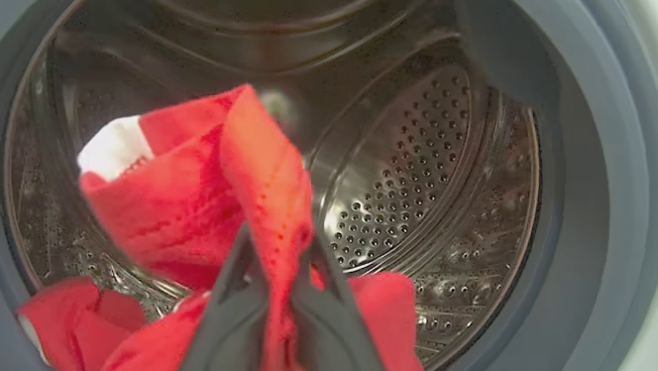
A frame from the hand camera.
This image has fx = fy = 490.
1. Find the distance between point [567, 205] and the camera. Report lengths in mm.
Approximately 236 mm.
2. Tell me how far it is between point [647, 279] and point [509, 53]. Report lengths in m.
Looks like 0.11 m.
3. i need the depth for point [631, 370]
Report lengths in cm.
I'd estimate 23 cm.
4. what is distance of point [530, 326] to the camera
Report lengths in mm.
The depth is 250 mm.
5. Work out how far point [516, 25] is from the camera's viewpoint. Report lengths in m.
0.20 m.
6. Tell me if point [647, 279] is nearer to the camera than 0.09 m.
No.
